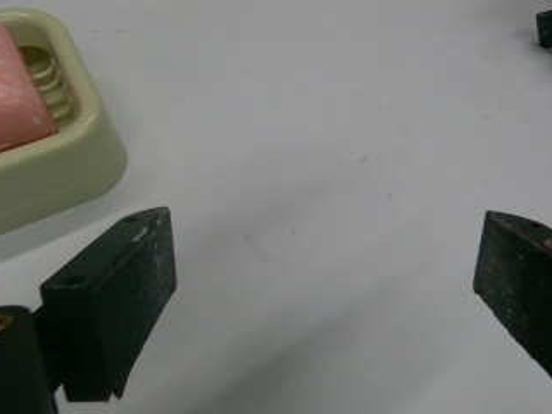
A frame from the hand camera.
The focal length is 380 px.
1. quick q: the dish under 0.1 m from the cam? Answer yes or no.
No
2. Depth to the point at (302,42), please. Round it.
Somewhere near 0.22 m.
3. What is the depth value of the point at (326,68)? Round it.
I'd estimate 0.22 m.
